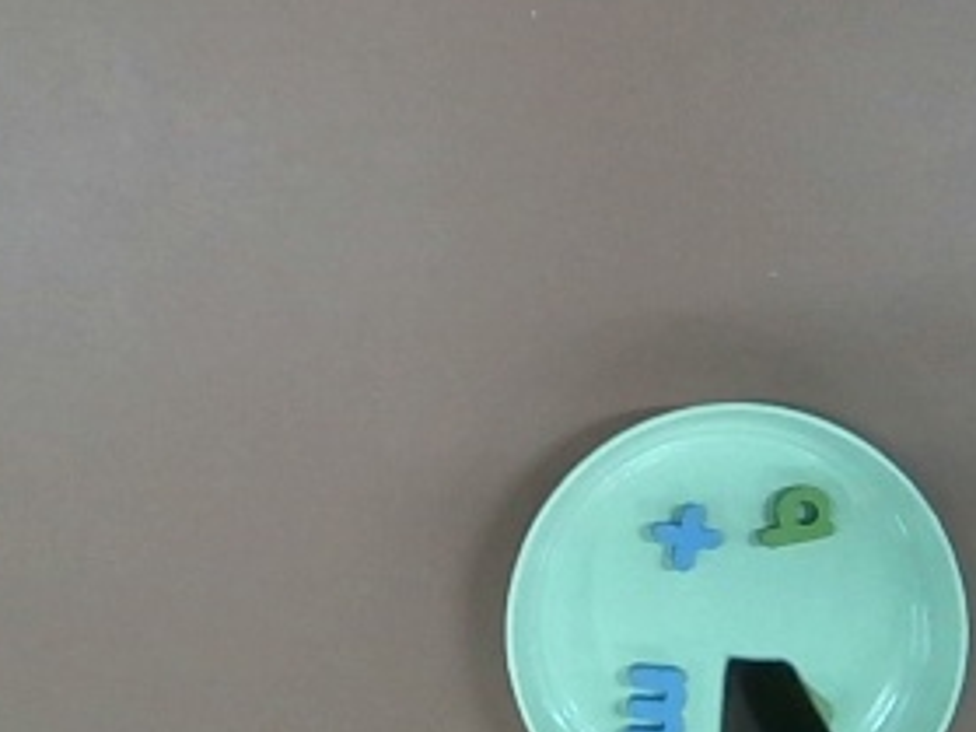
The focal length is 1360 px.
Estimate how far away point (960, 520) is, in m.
0.615
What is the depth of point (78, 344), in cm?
62.6
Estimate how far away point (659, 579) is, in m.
0.612
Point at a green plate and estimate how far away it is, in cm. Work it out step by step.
Pixel: (725, 530)
Edge pixels: (517, 687), (953, 557)
Size in pixels = √((953 - 517)² + (687 - 557)²) = 455 px
Actual size ≈ 19.9 cm
Distance from the camera = focal length · actual size / size in pixels = 1360 · 19.9 / 455 = 59.5 cm
